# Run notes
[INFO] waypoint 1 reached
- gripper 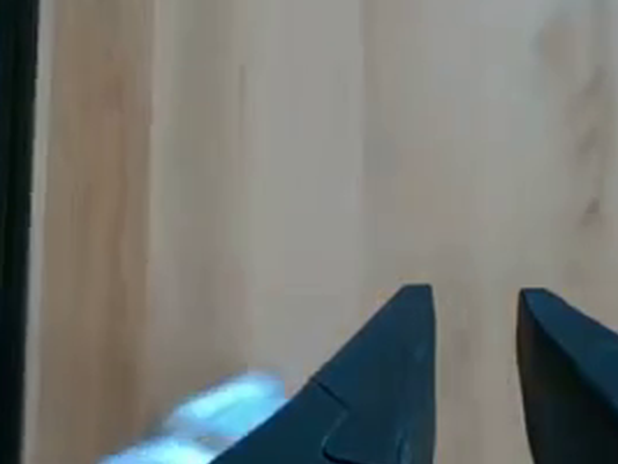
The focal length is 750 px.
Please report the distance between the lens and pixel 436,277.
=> The depth is 11.0in.
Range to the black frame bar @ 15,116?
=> Approximately 13.0in.
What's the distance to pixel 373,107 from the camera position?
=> Around 11.4in.
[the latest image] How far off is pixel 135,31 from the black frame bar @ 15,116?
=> Around 2.5in, point to point.
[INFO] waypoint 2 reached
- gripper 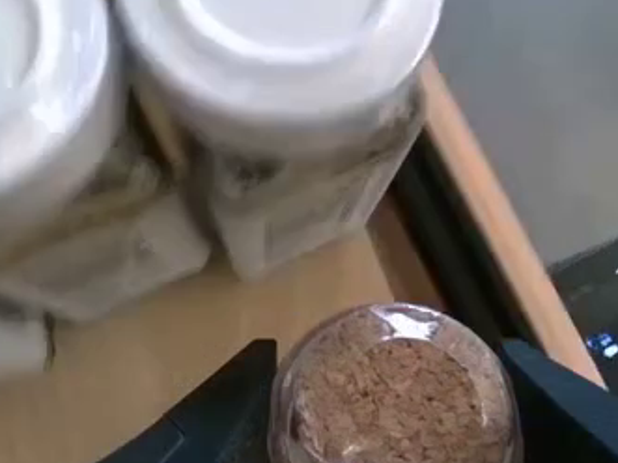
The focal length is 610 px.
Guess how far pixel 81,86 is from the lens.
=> Somewhere near 3.1in.
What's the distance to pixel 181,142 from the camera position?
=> About 4.1in.
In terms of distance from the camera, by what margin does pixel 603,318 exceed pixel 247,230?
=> 13.7in, approximately.
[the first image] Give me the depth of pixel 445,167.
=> 11.0in, roughly.
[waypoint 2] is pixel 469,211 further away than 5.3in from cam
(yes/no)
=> Yes
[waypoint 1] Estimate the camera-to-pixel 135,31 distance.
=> 12.5in from the camera.
